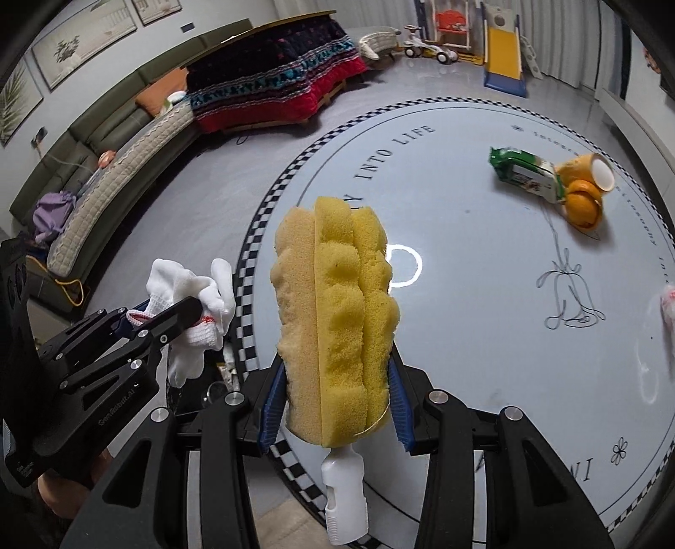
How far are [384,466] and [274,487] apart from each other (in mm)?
535

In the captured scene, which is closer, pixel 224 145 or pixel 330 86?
pixel 330 86

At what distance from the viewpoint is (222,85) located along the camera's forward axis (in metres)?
1.074

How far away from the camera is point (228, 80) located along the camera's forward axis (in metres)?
1.038

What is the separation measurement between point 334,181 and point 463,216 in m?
0.173

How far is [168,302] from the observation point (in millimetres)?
149

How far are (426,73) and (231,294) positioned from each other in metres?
2.433

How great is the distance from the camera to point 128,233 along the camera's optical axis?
1253mm

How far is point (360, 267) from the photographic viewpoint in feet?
0.350

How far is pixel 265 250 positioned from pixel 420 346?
20.2cm

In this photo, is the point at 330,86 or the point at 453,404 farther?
the point at 330,86

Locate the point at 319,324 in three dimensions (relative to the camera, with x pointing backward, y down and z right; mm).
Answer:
(-96, 15, -6)

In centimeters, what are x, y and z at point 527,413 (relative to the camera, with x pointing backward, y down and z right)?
(-15.5, 10.9, 16.1)

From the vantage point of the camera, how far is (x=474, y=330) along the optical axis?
203 mm

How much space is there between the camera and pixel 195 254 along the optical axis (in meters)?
0.963

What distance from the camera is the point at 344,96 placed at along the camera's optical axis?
1448 millimetres

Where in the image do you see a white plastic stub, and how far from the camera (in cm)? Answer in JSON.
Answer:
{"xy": [344, 498], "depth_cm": 7.9}

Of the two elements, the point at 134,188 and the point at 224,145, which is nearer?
the point at 134,188
